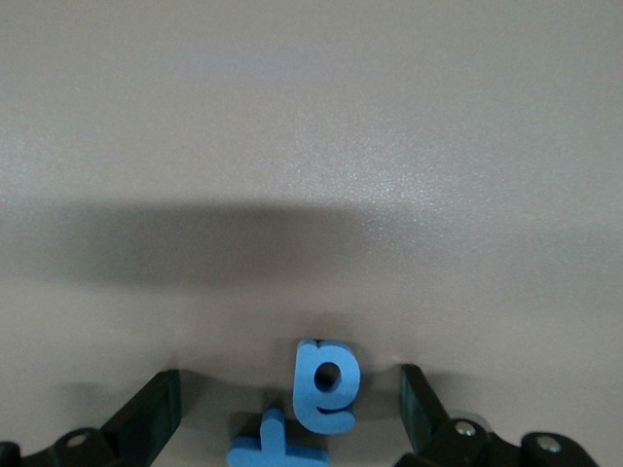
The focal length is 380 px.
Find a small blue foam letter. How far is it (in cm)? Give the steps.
Location: (323, 409)
Edge pixels: (323, 433), (330, 341)
Apparent size = sqrt((330 - 323)**2 + (433 - 341)**2) = 92 px
Physical size ~ 3.4 cm
Distance = focal length * physical size / apparent size = 380 * 3.4 / 92 = 14.0 cm
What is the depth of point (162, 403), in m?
0.133
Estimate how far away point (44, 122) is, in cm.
13.4
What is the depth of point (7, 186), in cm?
13.5
